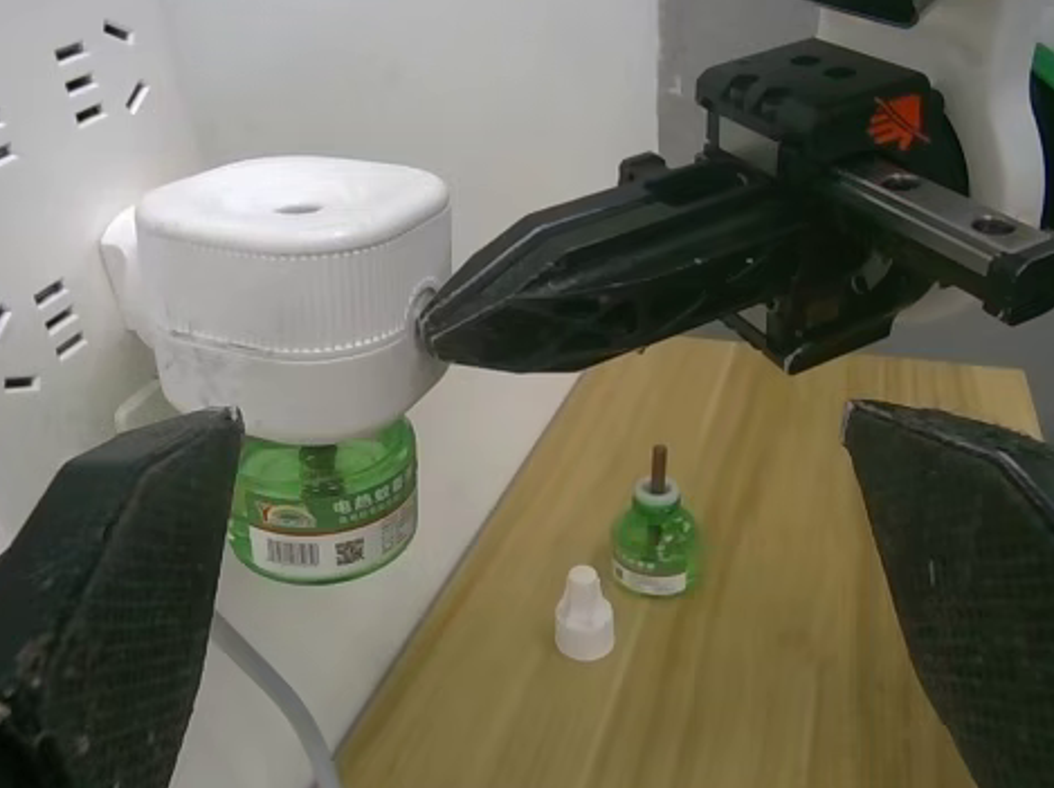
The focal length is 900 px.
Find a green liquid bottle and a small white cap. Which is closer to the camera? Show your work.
Green liquid bottle: at (326, 512), depth ≈ 17.6 cm
Small white cap: at (585, 614), depth ≈ 38.0 cm
Depths: 17.6 < 38.0
Closer: green liquid bottle
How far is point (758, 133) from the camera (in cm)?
17.1
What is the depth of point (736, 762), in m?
0.337
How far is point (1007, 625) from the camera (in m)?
0.073
